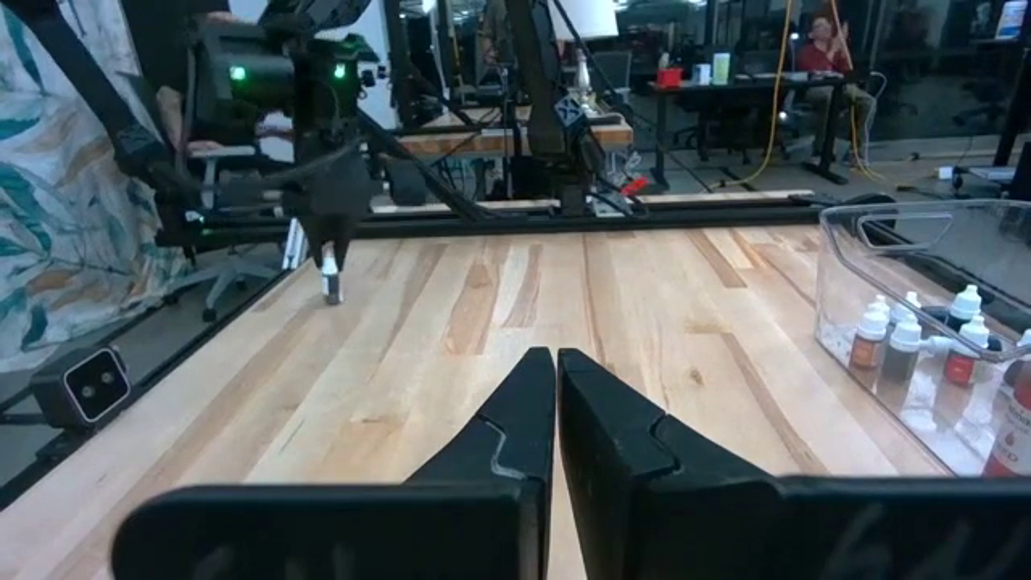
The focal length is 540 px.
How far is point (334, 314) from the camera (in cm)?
55.3
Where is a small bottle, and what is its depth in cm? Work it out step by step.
Position in the image: (872, 331)
Opposite edges: (861, 368), (877, 307)
Span in the image = sqrt((877 - 861)^2 + (368 - 307)^2) = 63 px
Actual span: about 4.8 cm
Depth = focal length * actual span / span in the image = 540 * 4.8 / 63 = 41.1 cm
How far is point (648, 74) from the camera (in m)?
3.297
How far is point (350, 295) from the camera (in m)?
0.596
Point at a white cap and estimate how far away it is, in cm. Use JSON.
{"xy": [964, 306], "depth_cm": 41.1}
